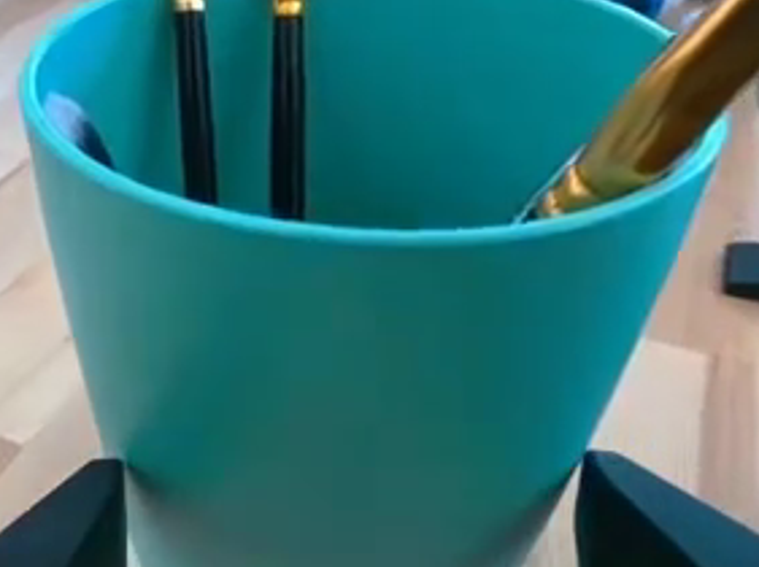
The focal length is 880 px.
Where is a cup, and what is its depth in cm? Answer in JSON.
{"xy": [357, 349], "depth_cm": 7.9}
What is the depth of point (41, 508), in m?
0.090
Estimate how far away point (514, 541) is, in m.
0.108
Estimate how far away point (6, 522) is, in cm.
21.0
